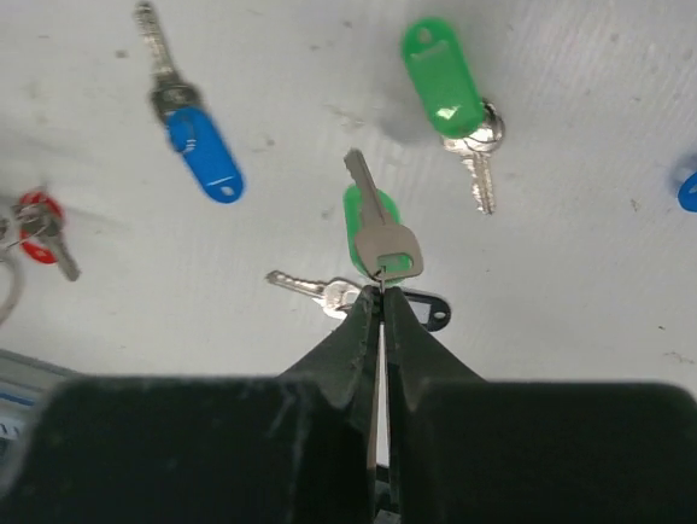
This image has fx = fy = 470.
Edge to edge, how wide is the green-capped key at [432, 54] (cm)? I'd put it at 2.1 cm.
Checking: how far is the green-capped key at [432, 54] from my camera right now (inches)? Somewhere near 7.1 in.
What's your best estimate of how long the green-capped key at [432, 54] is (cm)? Looks like 4.8 cm.
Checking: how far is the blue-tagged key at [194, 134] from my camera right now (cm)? I'd estimate 21.2 cm.
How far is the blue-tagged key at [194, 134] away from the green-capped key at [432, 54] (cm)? Estimated: 11.2 cm.
